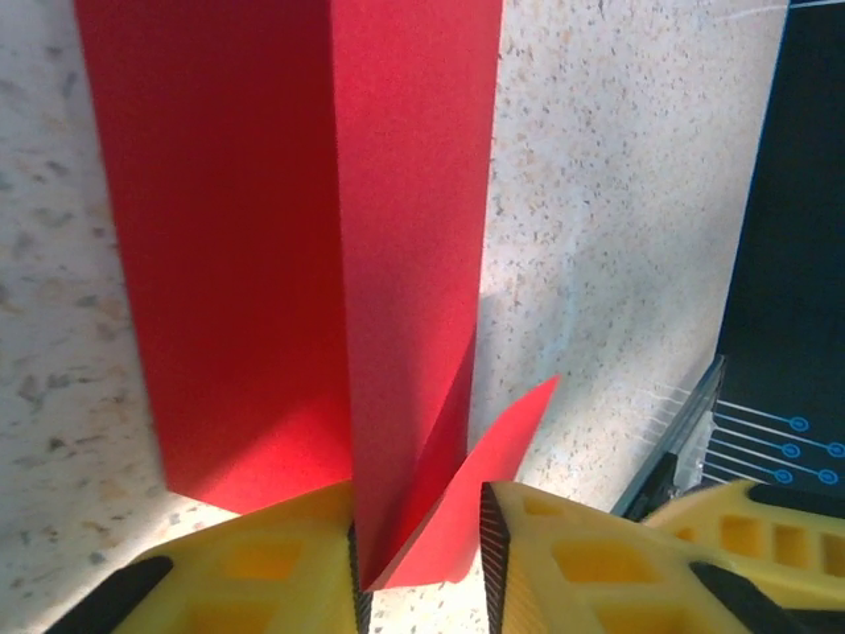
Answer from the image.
jaw alignment to the red paper located at (263, 266) (cm) ... left by 2.3 and up by 4.7
the red paper located at (263, 266) distance from viewpoint (cm) ... 6.9
